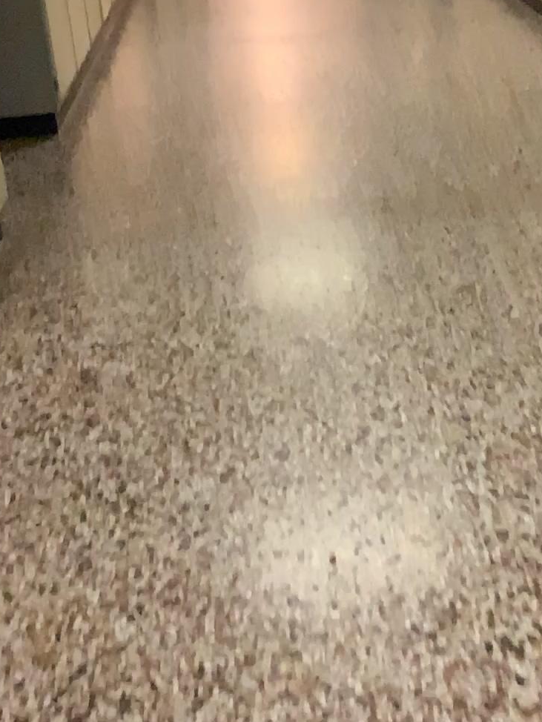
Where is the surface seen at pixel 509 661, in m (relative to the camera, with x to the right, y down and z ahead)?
(0.40, 0.51, 1.99)

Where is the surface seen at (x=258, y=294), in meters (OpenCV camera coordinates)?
(-0.04, -0.20, 3.48)

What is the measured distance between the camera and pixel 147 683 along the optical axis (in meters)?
2.02

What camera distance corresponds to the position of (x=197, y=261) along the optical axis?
374cm

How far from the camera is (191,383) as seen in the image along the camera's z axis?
3014 millimetres

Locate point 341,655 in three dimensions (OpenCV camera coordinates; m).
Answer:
(0.12, 0.51, 2.04)

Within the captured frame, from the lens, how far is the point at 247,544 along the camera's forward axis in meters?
2.36

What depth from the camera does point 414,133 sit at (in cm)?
483

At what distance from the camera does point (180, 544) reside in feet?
7.83

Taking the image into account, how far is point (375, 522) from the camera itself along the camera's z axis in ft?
7.87

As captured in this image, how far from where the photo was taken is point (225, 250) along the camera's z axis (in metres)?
3.81

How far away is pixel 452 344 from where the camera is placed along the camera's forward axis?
3.10 metres
